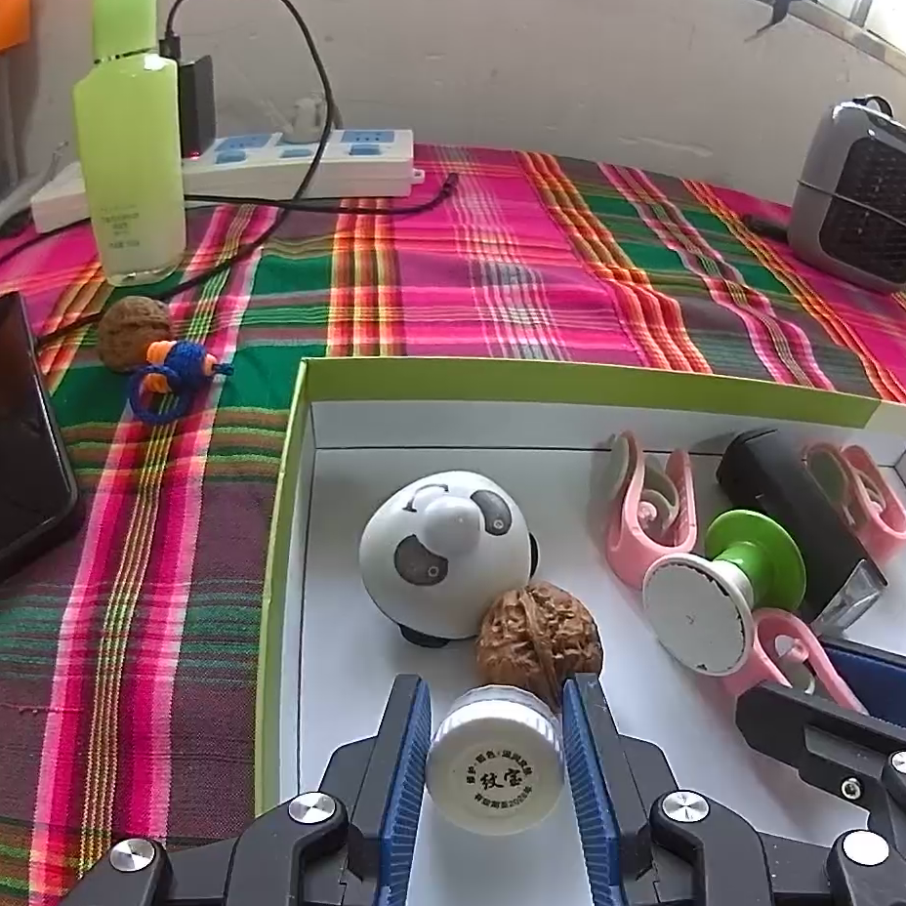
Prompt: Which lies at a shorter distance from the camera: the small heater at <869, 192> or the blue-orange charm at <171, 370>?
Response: The blue-orange charm.

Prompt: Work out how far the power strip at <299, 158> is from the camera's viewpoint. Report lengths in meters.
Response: Roughly 0.28 m.

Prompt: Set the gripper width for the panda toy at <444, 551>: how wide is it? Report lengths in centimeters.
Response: Roughly 4 cm.

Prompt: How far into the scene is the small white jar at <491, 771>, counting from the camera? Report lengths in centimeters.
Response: Roughly 11 cm.

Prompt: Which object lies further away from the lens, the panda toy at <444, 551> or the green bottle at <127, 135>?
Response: The green bottle.

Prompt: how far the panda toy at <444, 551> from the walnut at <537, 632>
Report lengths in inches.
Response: Roughly 1 in.

